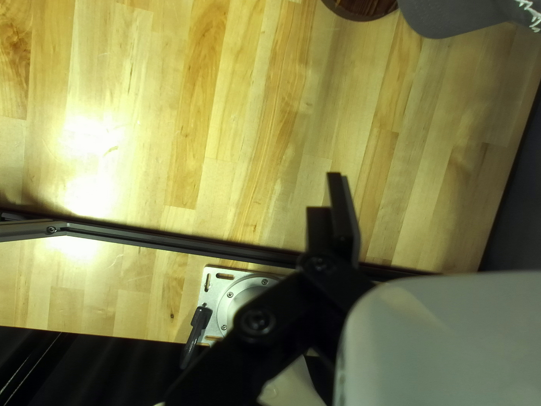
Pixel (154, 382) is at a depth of 102.4 cm.
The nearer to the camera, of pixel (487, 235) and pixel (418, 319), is pixel (418, 319).
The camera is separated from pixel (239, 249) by 59.7 cm.
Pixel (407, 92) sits 58.1 cm from the camera.
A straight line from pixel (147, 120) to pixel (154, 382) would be 75.1 cm long.
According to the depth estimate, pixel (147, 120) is 55.6 cm from the camera.
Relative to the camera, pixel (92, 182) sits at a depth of 56.9 cm.
